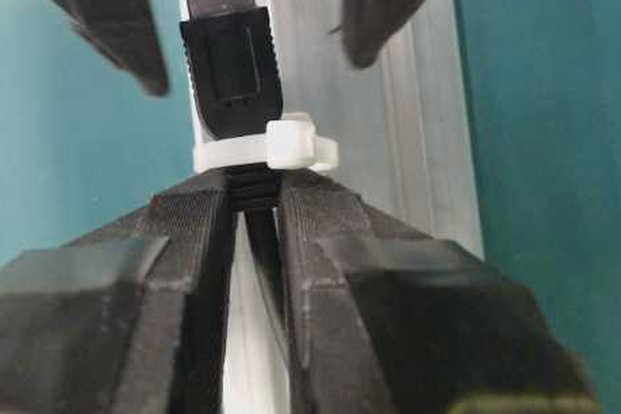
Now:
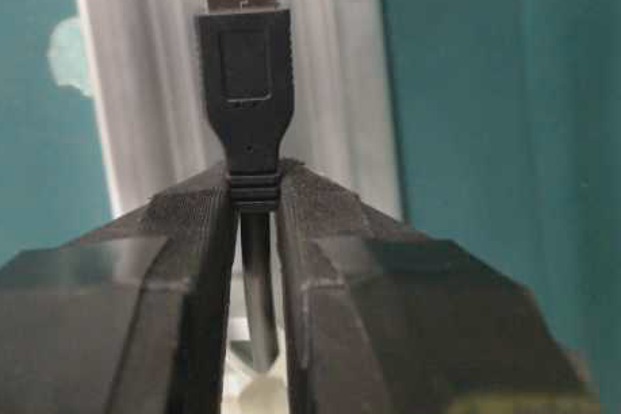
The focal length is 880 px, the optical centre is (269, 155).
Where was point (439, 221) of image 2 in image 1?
[507, 111]
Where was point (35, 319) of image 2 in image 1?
on the gripper
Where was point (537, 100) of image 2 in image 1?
out of view
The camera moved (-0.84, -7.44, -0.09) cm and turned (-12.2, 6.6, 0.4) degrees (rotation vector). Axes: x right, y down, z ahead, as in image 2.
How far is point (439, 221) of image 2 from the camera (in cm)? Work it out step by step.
In image 1: (507, 111)
Lens distortion: small
Without the rotation = (507, 111) rotated by (12.2, -6.6, -0.4) degrees = (406, -80)
Shift in y = -80 - 221 = -301 px
Pixels from centre = -80 - 155 = -235 px
Depth = (focal length * move down - pixels from centre * move ahead) / shift = (880 * (-7.44) - (-235) * (-0.09)) / (-301) = (-6547.2 - 21.15) / (-301) = -6568.35 / (-301) = 21.8 cm
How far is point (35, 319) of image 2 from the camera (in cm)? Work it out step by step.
In image 1: it moves with the camera, so can't triangulate
Estimated depth: about 7.3 cm
